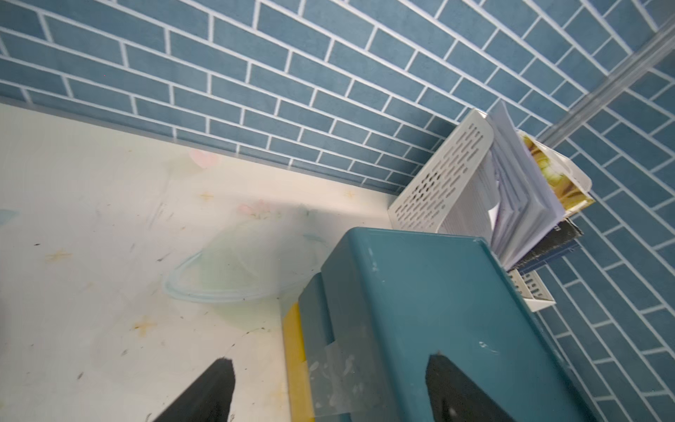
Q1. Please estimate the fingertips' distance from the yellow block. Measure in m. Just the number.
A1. 0.220

